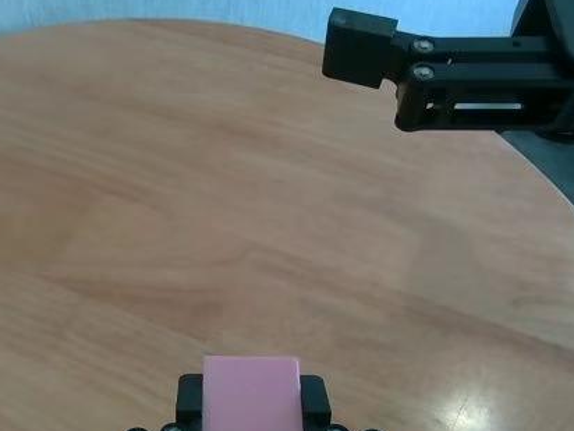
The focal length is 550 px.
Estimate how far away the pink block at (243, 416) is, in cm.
15.9
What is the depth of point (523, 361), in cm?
28.7
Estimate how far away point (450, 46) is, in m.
0.139
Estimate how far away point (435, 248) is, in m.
0.333
